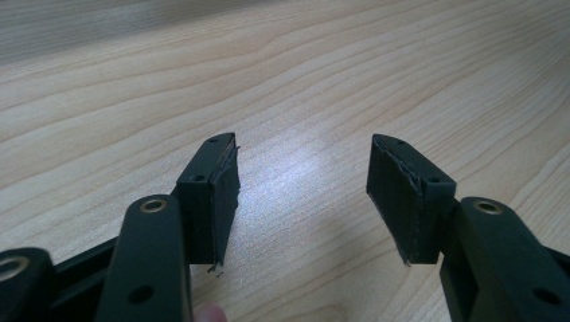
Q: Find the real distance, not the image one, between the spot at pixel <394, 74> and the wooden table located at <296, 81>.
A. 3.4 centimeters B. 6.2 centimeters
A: B.
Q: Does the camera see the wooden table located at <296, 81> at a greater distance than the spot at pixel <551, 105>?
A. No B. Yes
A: A.
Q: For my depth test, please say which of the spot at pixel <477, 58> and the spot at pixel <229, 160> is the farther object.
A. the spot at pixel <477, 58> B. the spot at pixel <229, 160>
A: A.
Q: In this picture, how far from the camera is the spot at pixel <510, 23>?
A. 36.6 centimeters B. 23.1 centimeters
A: B.
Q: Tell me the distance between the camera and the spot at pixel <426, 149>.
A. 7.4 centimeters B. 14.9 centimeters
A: B.
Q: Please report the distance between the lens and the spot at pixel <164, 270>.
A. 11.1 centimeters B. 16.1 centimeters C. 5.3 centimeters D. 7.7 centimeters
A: C.
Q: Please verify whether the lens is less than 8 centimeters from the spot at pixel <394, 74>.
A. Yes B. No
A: B.
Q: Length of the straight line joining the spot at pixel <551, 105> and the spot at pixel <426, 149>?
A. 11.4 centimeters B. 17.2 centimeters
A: A.
